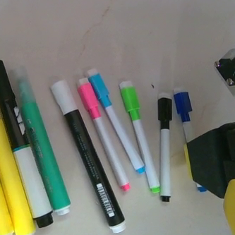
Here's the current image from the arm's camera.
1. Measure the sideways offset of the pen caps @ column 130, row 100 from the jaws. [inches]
right 1.9 inches
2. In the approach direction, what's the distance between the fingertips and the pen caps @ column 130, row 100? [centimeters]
about 18.6 centimeters
